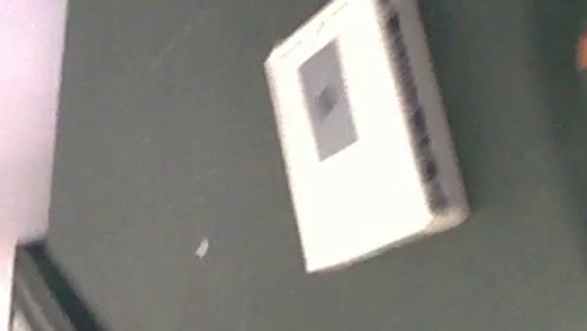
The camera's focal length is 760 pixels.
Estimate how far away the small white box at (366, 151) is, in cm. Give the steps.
Actual span ≈ 9.0 cm
Edge pixels: (331, 0), (389, 247)
Span in the image = sqrt((389 - 331)^2 + (247 - 0)^2) = 254 px
Distance = focal length * actual span / span in the image = 760 * 9.0 / 254 = 26.9 cm
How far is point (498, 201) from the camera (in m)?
0.237
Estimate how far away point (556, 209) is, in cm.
21.9
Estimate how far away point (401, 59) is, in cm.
25.6
